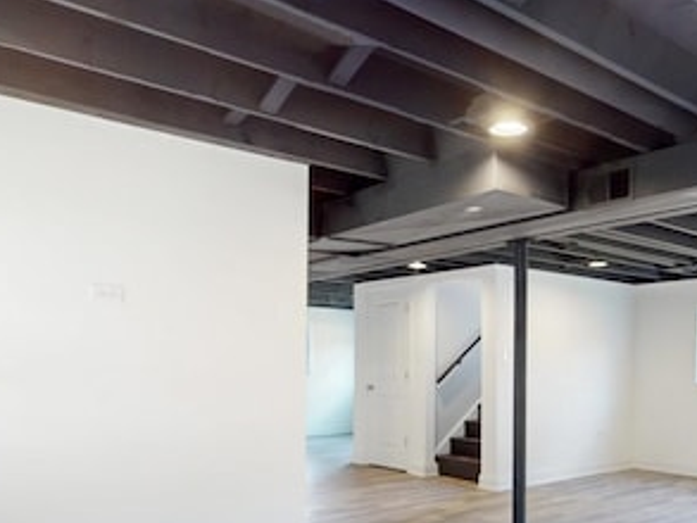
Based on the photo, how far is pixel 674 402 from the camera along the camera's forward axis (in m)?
7.75

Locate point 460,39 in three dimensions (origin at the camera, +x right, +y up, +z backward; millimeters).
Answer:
(442, 831, -2722)

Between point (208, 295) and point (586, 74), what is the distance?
212 centimetres

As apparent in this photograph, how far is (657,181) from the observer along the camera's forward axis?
342 centimetres

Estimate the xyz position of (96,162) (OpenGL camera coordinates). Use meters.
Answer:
(-1.09, 0.42, -3.57)

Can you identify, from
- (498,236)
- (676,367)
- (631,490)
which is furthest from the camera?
(676,367)

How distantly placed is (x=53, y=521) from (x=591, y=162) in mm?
3195

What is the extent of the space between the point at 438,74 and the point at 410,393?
577 cm

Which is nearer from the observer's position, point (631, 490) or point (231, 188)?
point (231, 188)

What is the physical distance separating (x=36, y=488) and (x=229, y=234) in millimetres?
1457

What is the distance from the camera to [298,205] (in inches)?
158

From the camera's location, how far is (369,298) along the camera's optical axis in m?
9.22

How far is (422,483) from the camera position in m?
7.42

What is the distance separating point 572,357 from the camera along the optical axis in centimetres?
769

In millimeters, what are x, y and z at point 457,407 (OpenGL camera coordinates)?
(1381, -1843, -8504)

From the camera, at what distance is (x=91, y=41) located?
2.97m

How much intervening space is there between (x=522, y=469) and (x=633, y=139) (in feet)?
7.79

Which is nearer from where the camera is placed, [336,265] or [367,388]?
[336,265]

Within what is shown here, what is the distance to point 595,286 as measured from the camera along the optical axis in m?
8.03

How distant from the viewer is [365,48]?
2.72 meters

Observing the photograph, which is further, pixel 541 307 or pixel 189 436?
pixel 541 307

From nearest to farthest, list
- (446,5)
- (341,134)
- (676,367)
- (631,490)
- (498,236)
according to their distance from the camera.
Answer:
1. (446,5)
2. (341,134)
3. (498,236)
4. (631,490)
5. (676,367)

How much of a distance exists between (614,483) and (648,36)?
5814 mm
